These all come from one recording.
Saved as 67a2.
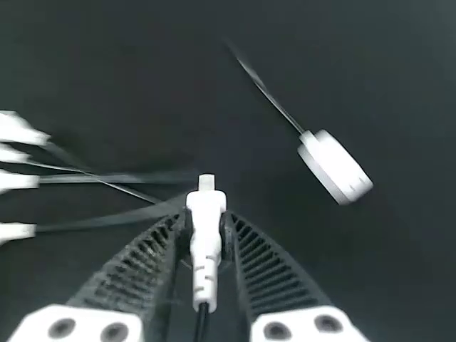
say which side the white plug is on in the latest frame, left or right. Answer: right
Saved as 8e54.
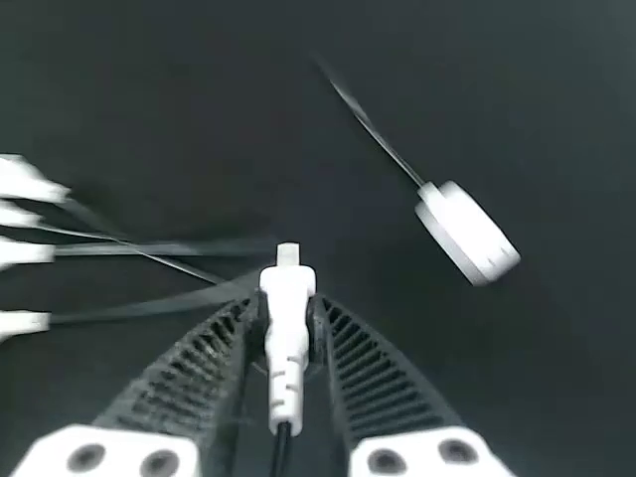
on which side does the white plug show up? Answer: right
